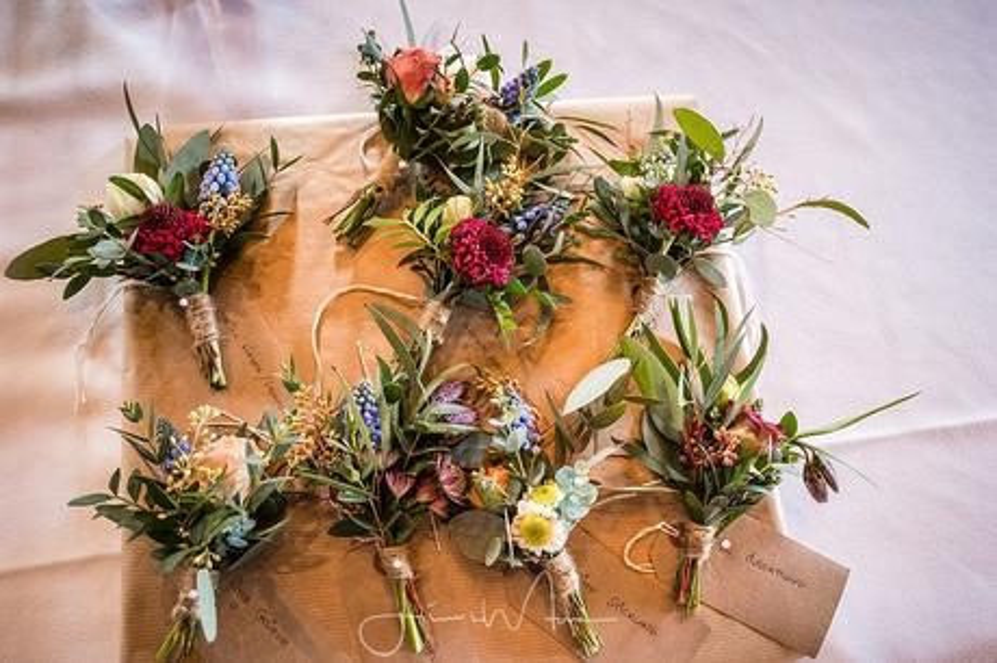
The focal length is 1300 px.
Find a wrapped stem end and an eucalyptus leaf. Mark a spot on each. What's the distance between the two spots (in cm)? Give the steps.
Wrapped stem end: at (206, 336), depth ≈ 53.3 cm
Eucalyptus leaf: at (831, 206), depth ≈ 54.5 cm
Gap across the image ≈ 26.5 cm
Depth gap = 54.5 - 53.3 = 1.2 cm
Total distance = √(gap across the image² + depth gap²) = √(26.5² + 1.2²) = 26.5 cm
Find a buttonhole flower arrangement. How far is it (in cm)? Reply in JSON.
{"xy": [384, 453], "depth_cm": 49.6}
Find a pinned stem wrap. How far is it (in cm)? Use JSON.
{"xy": [406, 594], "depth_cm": 50.7}
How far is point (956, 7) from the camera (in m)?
0.676
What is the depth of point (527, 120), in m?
0.558
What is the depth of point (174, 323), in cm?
54.5
